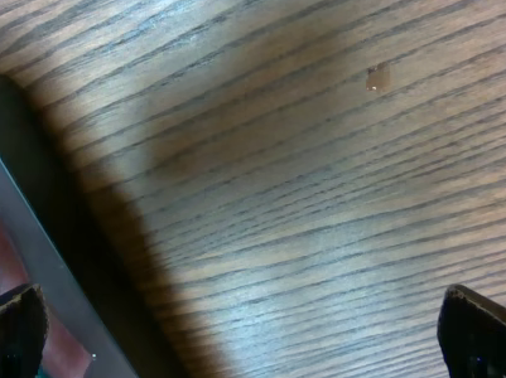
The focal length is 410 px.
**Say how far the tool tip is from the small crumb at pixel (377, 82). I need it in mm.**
103mm.

